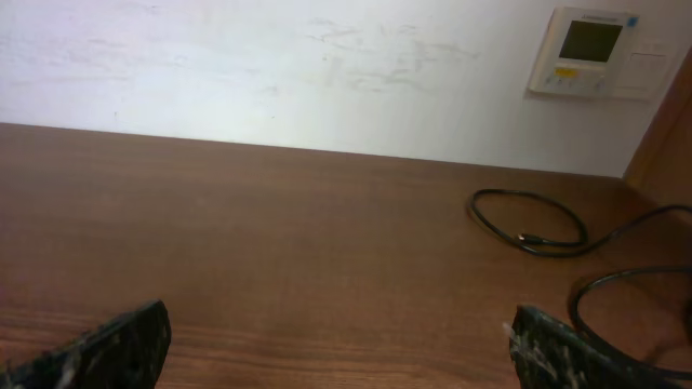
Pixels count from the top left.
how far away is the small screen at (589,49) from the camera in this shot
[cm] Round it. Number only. 54
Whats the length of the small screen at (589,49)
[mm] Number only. 79
